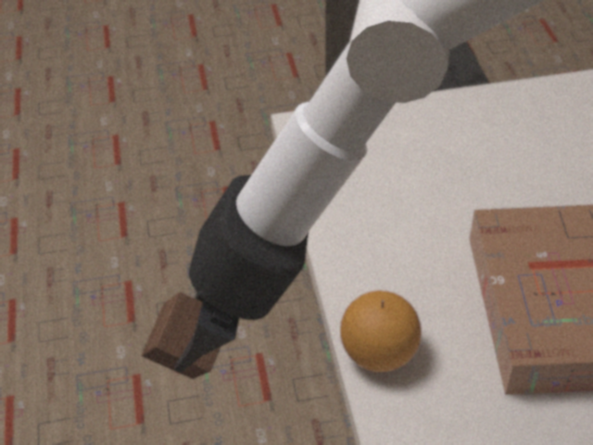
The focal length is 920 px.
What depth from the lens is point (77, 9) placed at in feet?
9.293

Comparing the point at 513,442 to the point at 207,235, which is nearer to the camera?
the point at 207,235

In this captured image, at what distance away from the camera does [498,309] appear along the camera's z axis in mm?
925

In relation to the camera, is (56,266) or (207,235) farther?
(56,266)

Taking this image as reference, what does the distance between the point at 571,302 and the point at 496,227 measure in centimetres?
12.1

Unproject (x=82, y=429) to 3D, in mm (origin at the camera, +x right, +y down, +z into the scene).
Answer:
(-422, 409, 1811)

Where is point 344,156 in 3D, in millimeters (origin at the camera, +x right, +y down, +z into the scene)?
(27, -37, 518)

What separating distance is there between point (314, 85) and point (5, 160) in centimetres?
85.1

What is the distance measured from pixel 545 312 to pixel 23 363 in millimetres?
1312

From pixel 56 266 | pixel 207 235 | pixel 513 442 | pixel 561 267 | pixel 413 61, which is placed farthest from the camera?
pixel 56 266

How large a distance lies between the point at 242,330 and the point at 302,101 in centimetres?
78.5

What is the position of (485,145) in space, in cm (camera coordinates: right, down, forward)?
(24.2, -9.9, 117.1)

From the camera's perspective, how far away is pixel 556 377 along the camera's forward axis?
2.934 feet

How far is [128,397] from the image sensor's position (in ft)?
6.105

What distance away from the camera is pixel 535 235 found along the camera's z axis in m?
0.993

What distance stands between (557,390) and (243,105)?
170.6cm

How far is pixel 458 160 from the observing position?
3.777 feet

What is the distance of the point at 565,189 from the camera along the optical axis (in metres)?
1.112

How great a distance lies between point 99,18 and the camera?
9.182 feet

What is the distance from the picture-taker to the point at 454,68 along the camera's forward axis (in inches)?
71.86

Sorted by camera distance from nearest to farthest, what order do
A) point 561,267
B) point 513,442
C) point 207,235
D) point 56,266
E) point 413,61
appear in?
point 413,61 < point 207,235 < point 513,442 < point 561,267 < point 56,266

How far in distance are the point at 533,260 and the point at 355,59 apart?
0.552 metres
